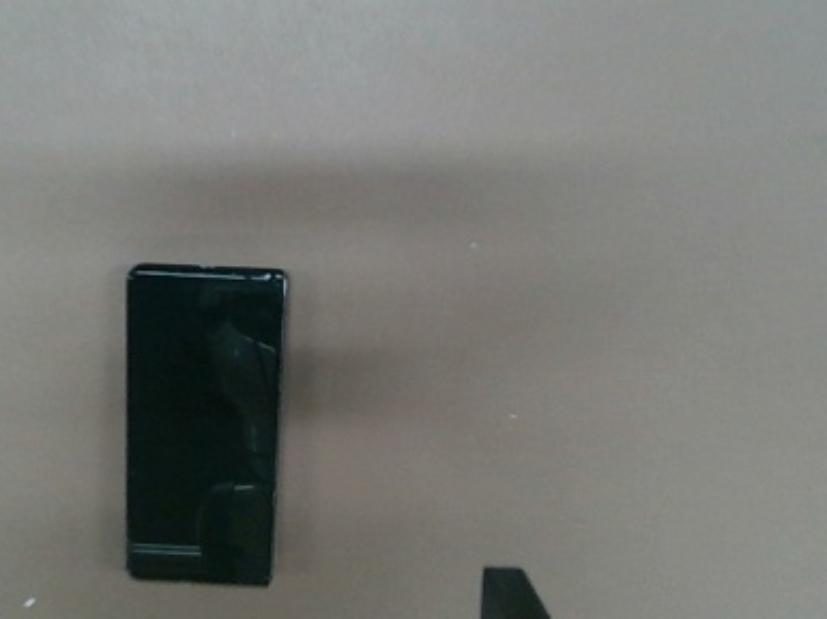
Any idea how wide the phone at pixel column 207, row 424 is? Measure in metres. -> 0.071 metres.
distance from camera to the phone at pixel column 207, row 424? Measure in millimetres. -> 386 millimetres.
